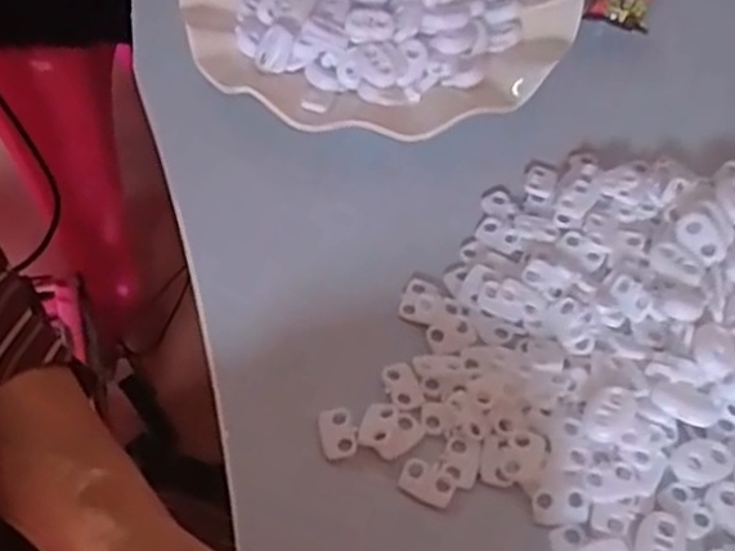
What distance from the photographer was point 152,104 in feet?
1.364

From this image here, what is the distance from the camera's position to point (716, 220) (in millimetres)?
352

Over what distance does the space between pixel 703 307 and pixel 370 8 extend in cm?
19.1

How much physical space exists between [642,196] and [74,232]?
0.851 metres

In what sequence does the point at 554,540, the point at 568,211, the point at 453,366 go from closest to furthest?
the point at 554,540, the point at 453,366, the point at 568,211

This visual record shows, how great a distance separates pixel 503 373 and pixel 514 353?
1.2 centimetres

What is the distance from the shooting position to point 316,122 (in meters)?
0.368

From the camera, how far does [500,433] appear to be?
1.027ft

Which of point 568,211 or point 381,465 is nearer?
point 381,465

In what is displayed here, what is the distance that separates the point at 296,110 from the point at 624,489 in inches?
7.73

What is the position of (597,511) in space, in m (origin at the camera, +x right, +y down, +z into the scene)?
(0.074, 0.077, 0.296)

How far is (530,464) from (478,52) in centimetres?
19.4

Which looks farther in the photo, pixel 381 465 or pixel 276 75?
pixel 276 75

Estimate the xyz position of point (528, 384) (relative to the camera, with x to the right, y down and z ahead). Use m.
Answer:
(0.056, 0.038, 0.317)

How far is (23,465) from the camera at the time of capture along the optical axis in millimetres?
287

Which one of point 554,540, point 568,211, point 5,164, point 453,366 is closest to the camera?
point 554,540

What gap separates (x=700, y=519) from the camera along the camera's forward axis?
0.986 ft

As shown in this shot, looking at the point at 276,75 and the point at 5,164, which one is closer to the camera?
the point at 276,75

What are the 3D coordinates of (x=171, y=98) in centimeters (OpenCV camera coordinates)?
(-9.3, -8.4, 41.4)

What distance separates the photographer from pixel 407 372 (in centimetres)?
32.6

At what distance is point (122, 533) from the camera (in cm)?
25.3

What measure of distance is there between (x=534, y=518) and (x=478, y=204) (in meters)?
0.132

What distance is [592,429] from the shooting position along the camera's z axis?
30.6cm
